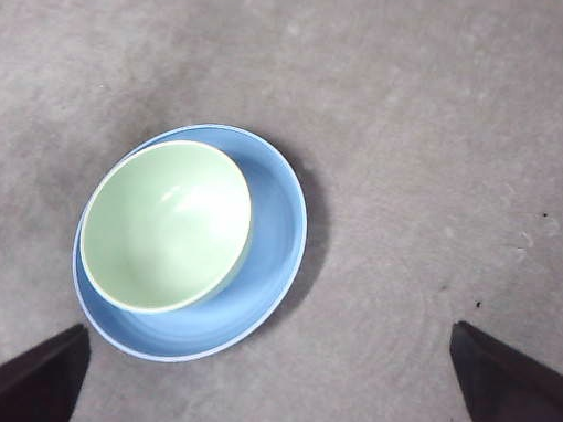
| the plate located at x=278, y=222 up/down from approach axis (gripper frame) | Down 7.5cm |
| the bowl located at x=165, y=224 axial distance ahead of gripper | 28.7cm |
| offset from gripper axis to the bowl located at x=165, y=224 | Left 9.0cm / down 8.5cm |
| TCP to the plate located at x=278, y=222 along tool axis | 26.8cm |
